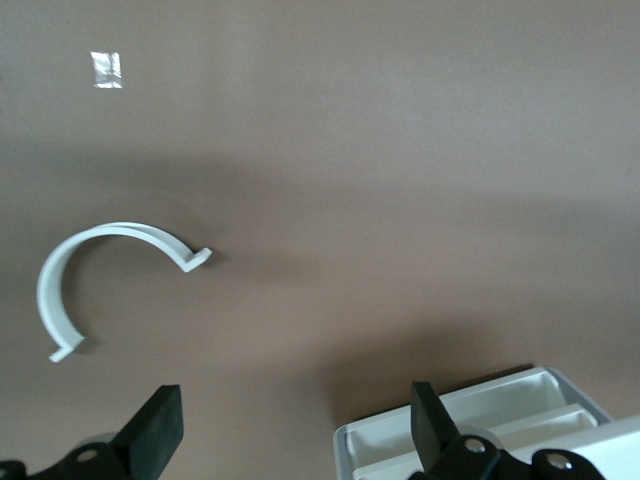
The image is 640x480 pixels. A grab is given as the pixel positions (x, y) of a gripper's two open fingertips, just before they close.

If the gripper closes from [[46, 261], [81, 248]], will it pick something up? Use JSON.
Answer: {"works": false, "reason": "finger_hits_object"}

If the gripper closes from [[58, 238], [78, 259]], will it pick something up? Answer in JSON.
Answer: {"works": true}

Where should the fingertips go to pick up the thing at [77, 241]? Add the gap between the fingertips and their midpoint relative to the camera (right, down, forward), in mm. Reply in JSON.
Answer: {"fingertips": [[68, 226], [90, 251]], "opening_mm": 31, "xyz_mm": [-243, -5, 384]}

